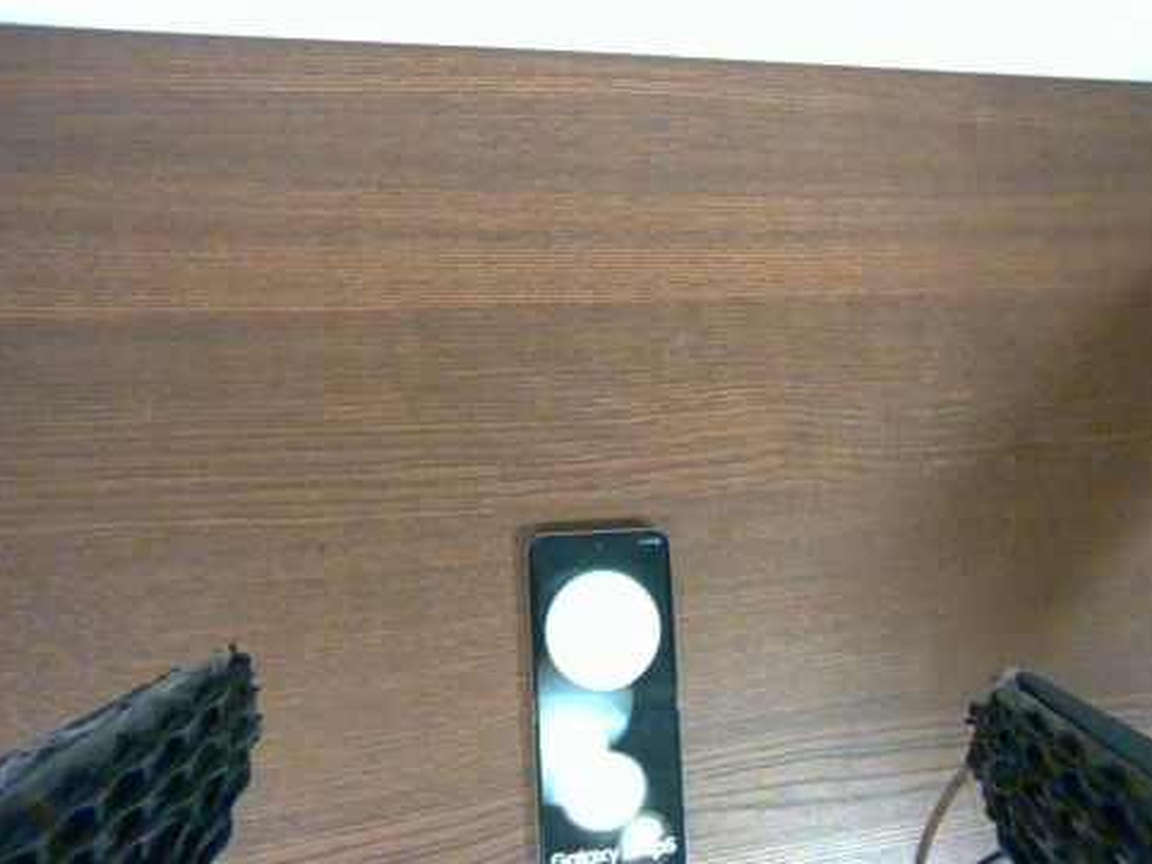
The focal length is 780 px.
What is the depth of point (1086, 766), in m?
0.078
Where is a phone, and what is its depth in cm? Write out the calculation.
Location: (601, 591)
Edge pixels: (533, 700), (674, 695)
Apparent size = √((674 - 533)² + (700 - 695)²) = 141 px
Actual size ≈ 6.9 cm
Distance = focal length × actual size / apparent size = 780 × 6.9 / 141 = 38.2 cm
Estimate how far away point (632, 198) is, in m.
0.428
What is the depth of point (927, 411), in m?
0.446
